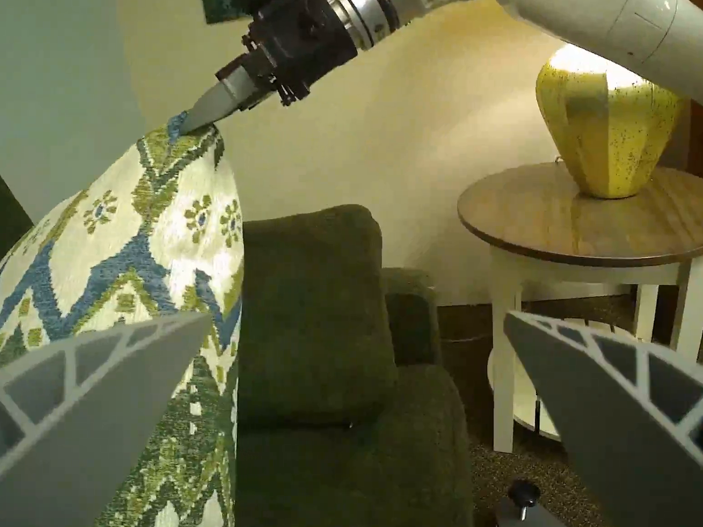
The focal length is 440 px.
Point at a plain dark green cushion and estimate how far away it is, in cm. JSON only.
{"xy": [314, 336], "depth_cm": 53.1}
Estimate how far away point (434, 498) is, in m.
0.466
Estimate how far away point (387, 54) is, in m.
1.431
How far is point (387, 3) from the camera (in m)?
0.364
